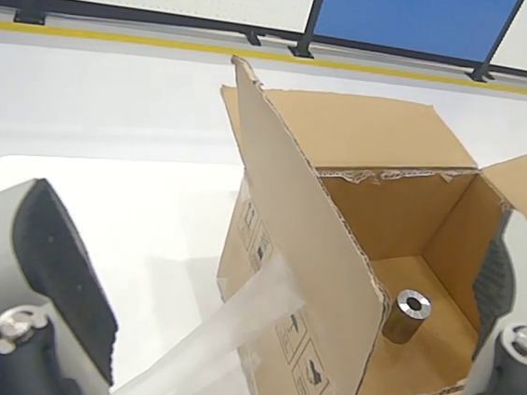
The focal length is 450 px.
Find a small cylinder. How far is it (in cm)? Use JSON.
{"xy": [412, 306], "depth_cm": 48.9}
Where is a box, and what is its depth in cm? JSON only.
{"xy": [370, 197], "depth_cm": 49.0}
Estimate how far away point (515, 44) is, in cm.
310.6
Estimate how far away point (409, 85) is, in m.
2.749
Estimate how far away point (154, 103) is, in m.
1.877
